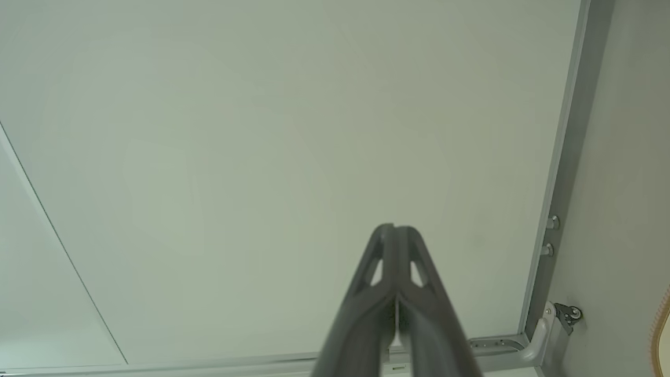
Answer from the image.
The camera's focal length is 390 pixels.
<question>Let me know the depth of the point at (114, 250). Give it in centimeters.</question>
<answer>97.1</answer>
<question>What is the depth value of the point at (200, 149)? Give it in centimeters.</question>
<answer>84.7</answer>
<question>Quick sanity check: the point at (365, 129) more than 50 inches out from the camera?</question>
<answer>Nope.</answer>
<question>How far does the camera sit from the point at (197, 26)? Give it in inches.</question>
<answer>29.4</answer>
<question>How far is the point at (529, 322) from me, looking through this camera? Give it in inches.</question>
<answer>41.1</answer>
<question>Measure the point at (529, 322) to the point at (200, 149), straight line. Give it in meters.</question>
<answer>0.989</answer>
